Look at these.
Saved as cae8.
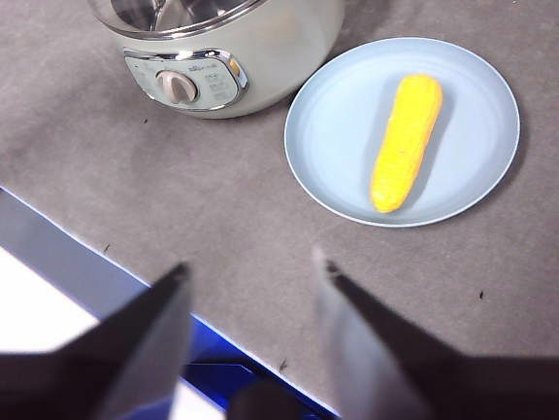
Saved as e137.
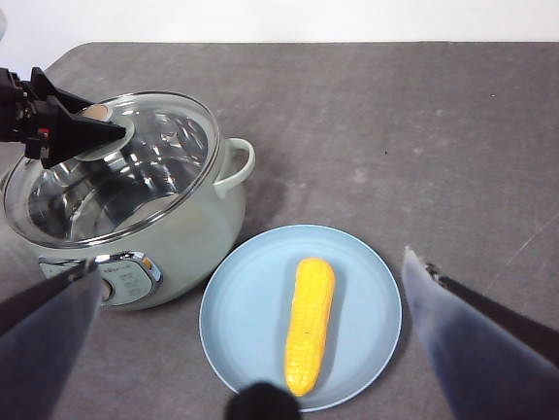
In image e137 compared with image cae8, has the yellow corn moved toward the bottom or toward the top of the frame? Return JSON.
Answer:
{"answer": "toward the bottom"}
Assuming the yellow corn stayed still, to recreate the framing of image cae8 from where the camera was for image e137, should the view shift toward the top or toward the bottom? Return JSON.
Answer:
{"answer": "toward the bottom"}
